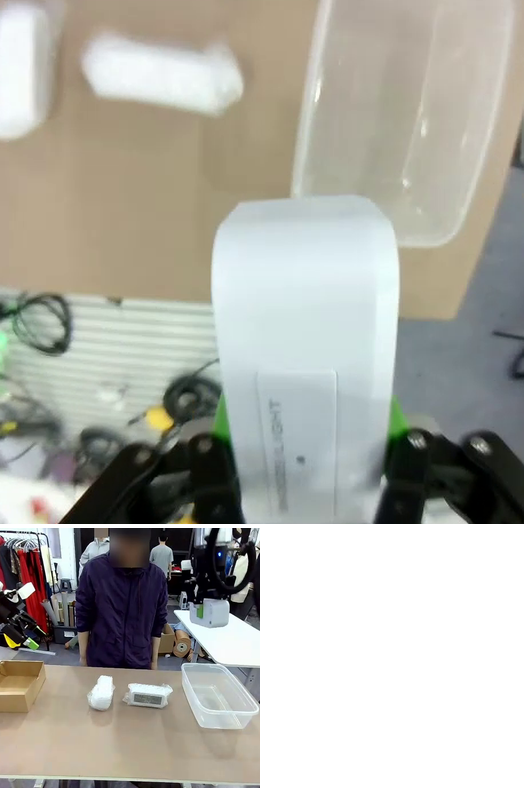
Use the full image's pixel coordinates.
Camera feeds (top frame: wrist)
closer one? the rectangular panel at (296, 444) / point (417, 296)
The rectangular panel at (296, 444).
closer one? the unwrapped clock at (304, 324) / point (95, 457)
The unwrapped clock at (304, 324).
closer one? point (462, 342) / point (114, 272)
Point (114, 272).
